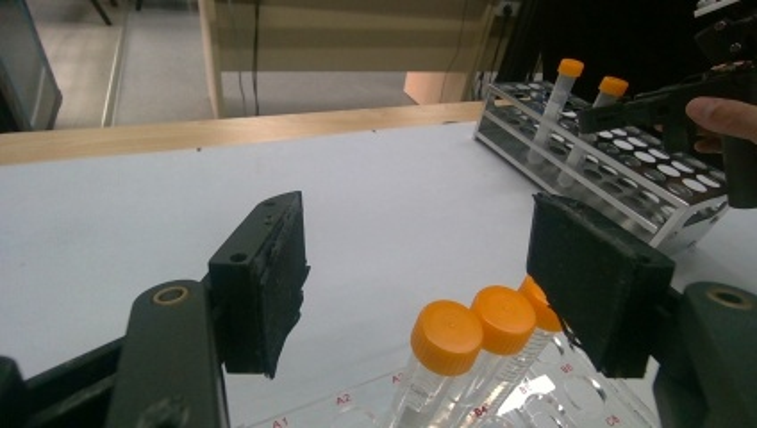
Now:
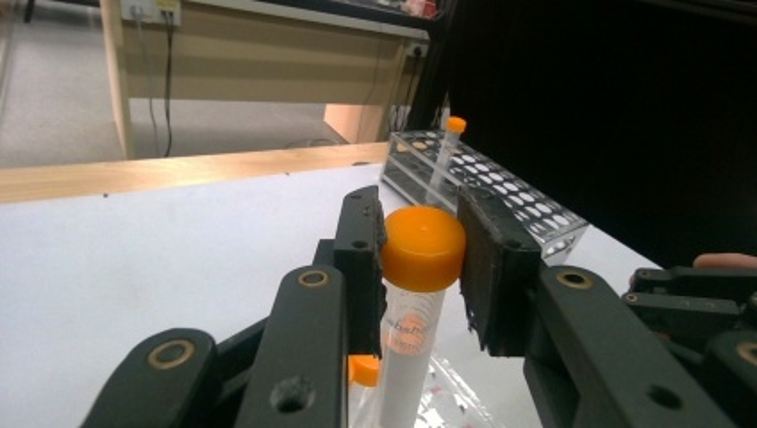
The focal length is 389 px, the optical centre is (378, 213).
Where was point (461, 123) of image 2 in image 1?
[577, 66]
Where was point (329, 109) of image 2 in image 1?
[409, 78]
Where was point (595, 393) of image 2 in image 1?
on the gripper
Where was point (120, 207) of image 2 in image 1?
[212, 161]
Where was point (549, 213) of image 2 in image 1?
[690, 172]
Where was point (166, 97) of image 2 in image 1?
[254, 69]
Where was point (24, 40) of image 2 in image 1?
[136, 26]
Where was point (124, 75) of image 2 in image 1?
[216, 50]
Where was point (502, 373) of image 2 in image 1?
hidden
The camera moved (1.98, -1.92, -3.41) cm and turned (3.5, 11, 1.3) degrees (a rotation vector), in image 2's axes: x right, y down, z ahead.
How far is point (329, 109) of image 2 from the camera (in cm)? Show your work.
Match in image 1: (409, 78)
Lens distortion: small
With the camera's turn undone = (409, 78) rotated by (-3.5, -11, -1.3) degrees = (331, 104)
Parallax in y = 104 - 109 = -5 px, too small to triangulate
Depth: about 251.0 cm
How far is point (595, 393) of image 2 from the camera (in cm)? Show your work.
Match in image 1: it moves with the camera, so can't triangulate
Depth: about 5.2 cm
